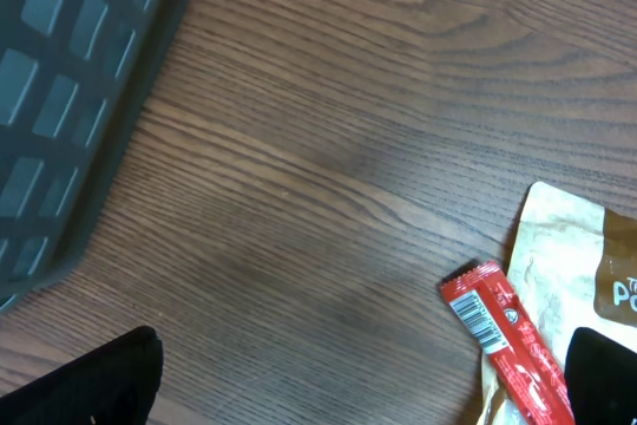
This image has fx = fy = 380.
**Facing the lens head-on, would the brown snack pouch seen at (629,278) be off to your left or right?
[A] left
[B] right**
[A] left

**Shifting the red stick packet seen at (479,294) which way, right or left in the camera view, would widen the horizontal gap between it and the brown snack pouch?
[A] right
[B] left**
[B] left

